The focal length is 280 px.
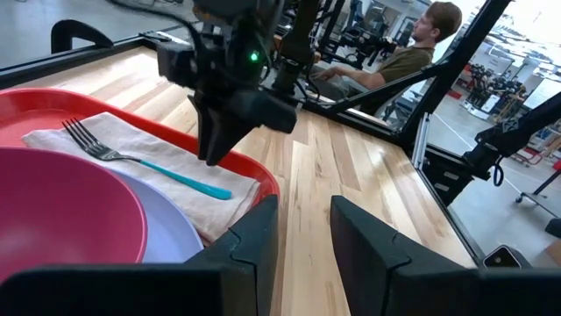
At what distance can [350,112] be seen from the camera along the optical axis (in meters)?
0.815

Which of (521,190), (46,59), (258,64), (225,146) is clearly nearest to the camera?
(258,64)

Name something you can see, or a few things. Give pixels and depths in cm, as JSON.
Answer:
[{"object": "teal-handled fork", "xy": [150, 161], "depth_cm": 35.1}]

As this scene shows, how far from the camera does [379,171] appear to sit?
0.614 m

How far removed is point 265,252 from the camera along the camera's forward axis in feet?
0.236

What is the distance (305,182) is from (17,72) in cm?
44.5

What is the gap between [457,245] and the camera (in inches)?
18.66

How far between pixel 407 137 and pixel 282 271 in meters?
0.618

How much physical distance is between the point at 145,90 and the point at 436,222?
0.586 meters

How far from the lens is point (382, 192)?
1.757ft

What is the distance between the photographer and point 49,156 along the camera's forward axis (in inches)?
7.81

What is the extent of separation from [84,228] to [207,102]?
0.179 meters

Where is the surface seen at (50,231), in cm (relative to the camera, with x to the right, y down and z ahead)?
(-16.7, 5.1, 20.2)

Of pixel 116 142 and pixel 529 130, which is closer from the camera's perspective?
pixel 116 142

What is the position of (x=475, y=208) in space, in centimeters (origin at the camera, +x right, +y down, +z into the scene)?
(198.0, 49.2, 287.9)

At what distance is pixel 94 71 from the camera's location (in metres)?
0.509

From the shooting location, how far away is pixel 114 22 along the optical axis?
11.288 ft

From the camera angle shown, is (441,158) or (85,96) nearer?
(85,96)
